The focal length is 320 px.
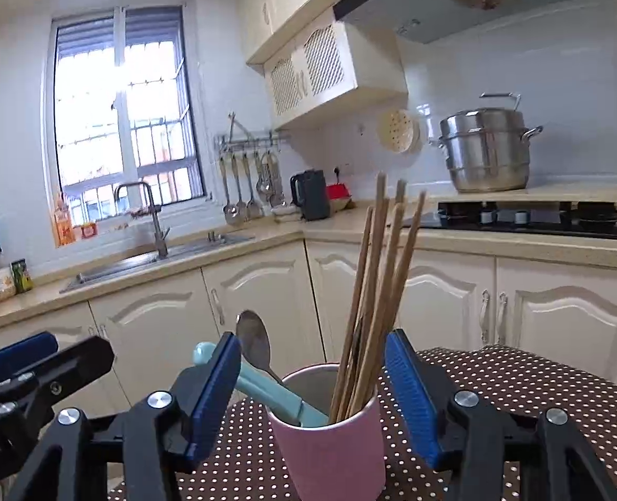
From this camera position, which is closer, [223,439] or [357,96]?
[223,439]

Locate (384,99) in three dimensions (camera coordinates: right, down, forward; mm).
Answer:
(367, -733, 1422)

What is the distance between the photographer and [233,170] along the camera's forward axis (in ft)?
5.66

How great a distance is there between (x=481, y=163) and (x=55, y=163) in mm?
1901

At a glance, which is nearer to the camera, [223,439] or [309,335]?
[223,439]

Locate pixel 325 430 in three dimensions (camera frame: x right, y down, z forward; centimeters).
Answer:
(1.0, 11.2, 17.8)

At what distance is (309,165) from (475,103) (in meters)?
1.11

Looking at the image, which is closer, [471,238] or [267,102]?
[471,238]

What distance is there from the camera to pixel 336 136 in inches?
72.89

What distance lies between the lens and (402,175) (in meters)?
1.53

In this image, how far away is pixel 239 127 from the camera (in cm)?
171.8

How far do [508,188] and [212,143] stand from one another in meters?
1.46

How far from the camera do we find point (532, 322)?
22.67 inches

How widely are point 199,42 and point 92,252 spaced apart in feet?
4.34

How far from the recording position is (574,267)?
475mm

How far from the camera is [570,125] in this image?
778 mm

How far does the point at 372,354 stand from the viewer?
0.648 ft

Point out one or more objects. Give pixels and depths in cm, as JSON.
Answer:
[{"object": "pink cup", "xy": [329, 456], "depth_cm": 18.4}, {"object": "pale blue handle", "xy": [269, 393], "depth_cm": 20.8}, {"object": "brown polka-dot table", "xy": [547, 403], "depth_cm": 24.5}]
